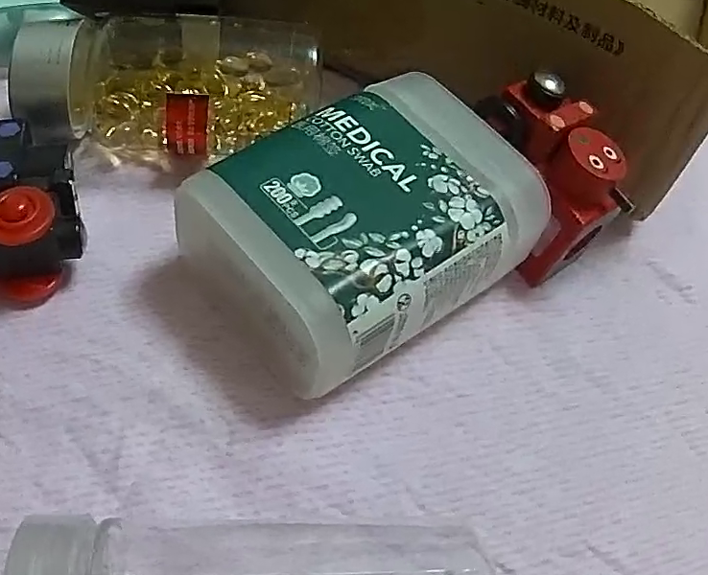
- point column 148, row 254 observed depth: 8 in
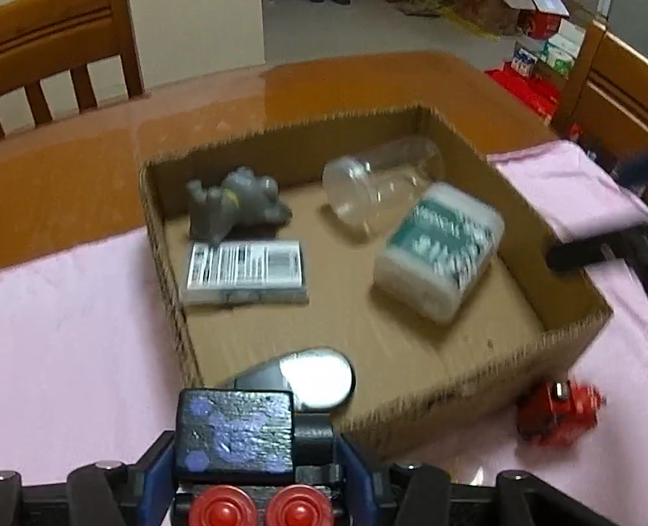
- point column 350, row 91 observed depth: 23 in
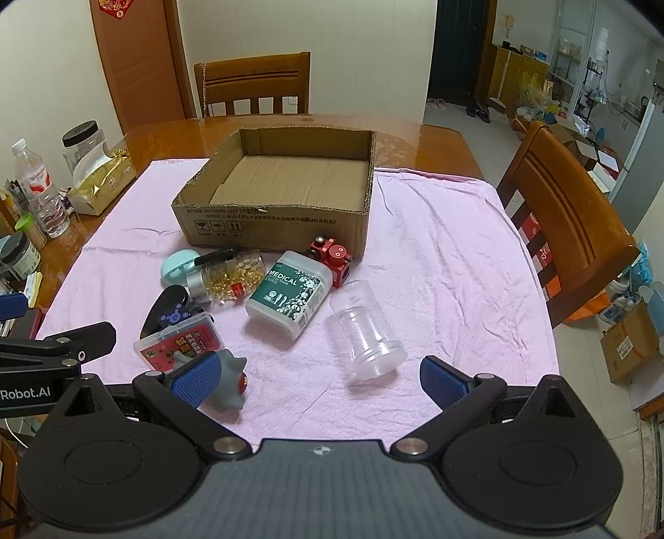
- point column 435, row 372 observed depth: 5 in
